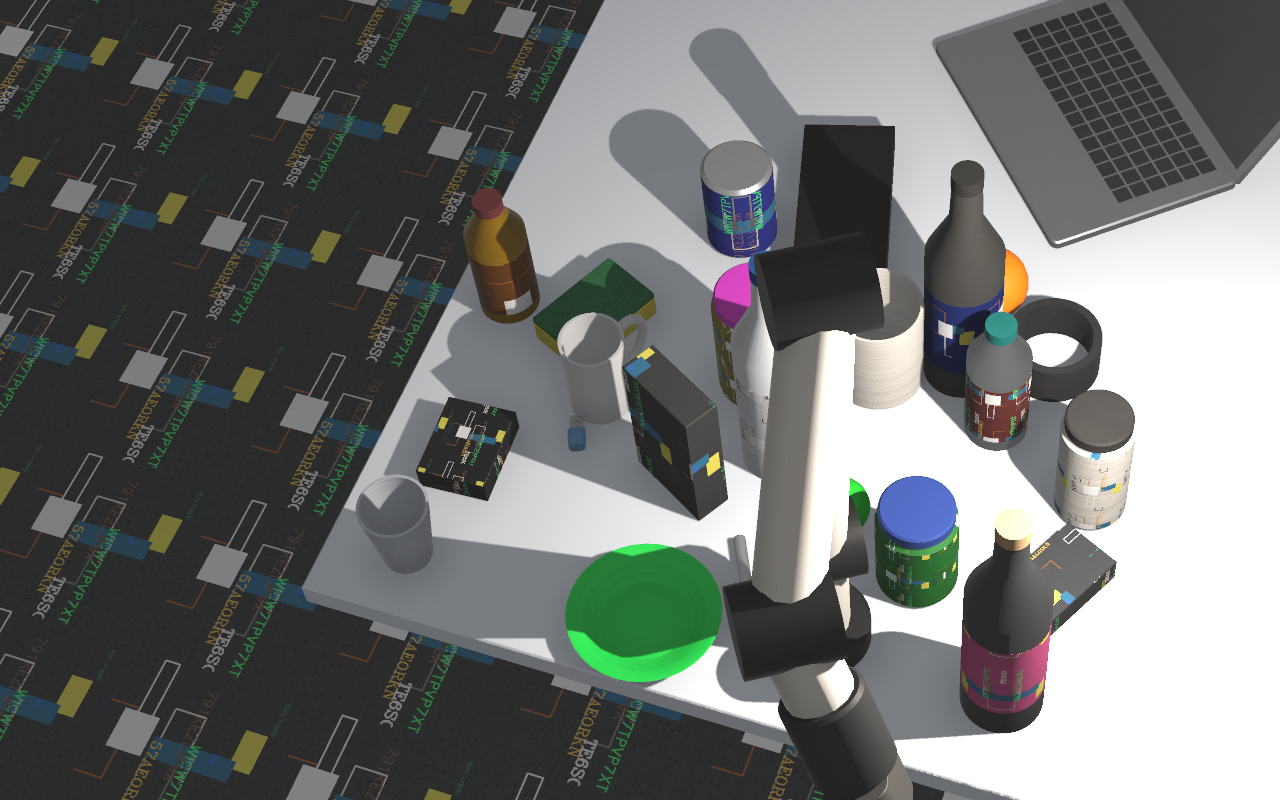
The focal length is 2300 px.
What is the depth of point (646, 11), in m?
2.625
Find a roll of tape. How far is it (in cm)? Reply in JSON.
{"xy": [1071, 326], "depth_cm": 229.8}
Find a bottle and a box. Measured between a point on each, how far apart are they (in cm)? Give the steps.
Bottle: pixel (500, 259), depth ~ 230.2 cm
Box: pixel (468, 448), depth ~ 227.2 cm
Difference in the image plane ~ 19.1 cm
Depth difference = 230.2 - 227.2 = 3.0 cm
Straight-line distance = sqrt(difference in the image plane**2 + depth difference**2) = sqrt(19.1**2 + 3.0**2) = 19.3 cm
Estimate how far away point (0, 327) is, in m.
3.501
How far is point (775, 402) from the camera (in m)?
1.606
